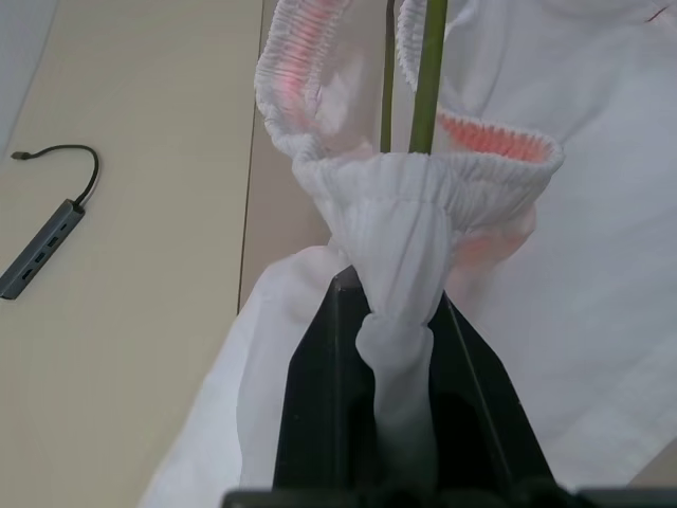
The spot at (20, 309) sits 0.412 meters from the camera.
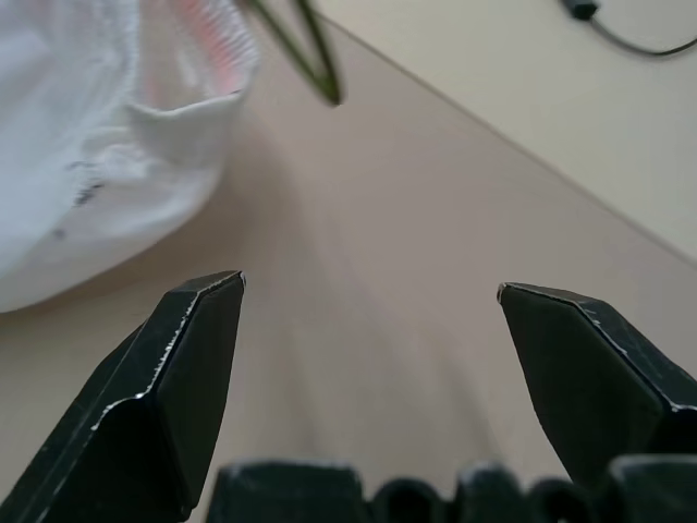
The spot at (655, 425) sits 0.057 meters from the camera.
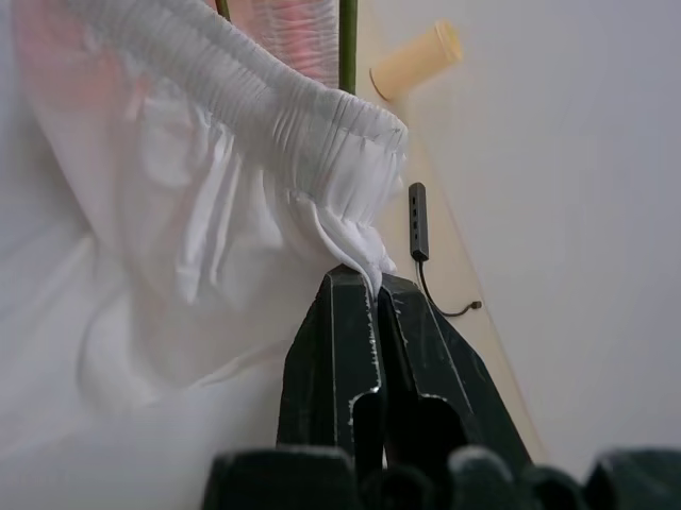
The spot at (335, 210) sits 0.091 meters from the camera.
